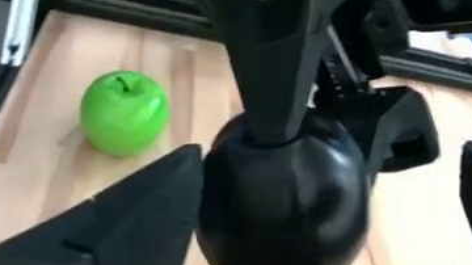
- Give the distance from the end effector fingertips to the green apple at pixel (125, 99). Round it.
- 0.34 meters, roughly.
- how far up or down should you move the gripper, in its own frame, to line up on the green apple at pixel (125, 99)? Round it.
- Shift 0.09 meters down.
